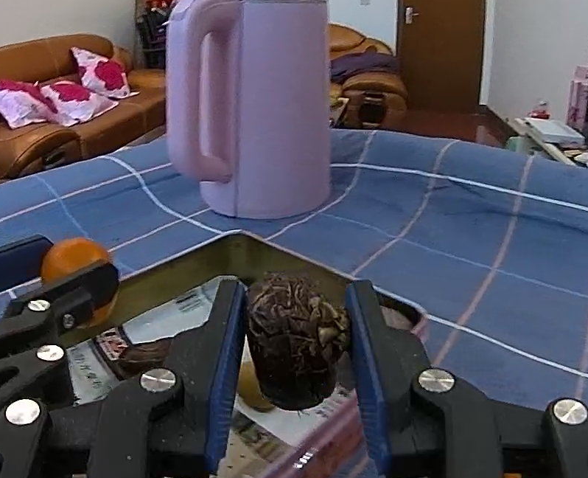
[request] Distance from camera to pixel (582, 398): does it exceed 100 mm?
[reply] yes
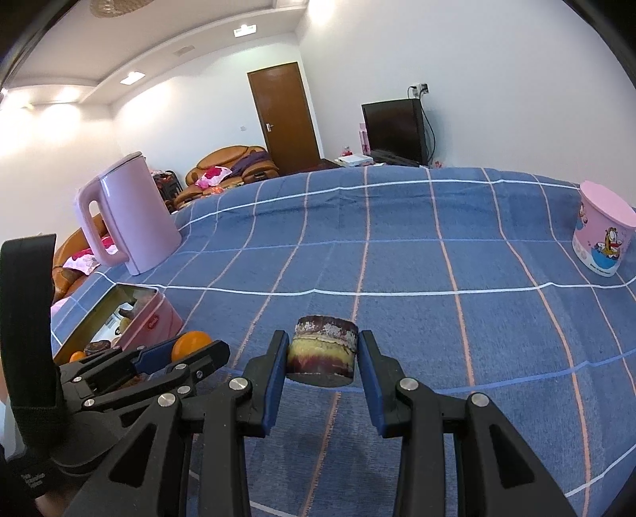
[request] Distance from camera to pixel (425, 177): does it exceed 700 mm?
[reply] no
